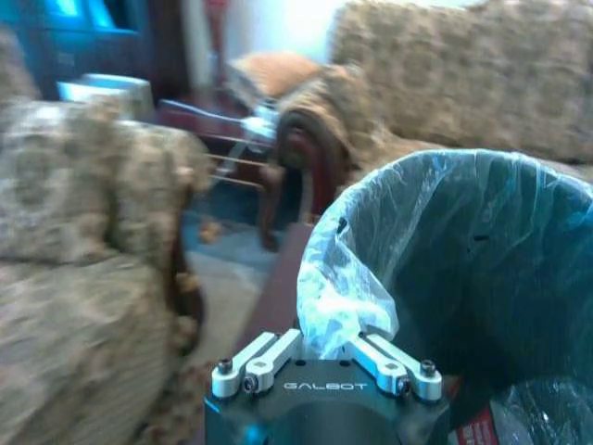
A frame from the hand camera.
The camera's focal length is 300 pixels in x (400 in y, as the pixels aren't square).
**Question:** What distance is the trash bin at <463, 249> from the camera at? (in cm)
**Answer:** 30 centimetres

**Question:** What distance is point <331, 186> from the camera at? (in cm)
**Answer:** 133 centimetres

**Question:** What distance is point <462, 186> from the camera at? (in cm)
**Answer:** 28 centimetres

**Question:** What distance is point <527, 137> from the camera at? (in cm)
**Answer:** 149 centimetres

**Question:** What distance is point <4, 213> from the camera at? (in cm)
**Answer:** 87 centimetres

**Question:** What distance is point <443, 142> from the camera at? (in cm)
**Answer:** 159 centimetres

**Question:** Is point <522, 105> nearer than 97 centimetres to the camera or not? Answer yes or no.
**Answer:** no

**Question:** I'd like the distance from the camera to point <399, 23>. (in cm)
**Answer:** 156 centimetres

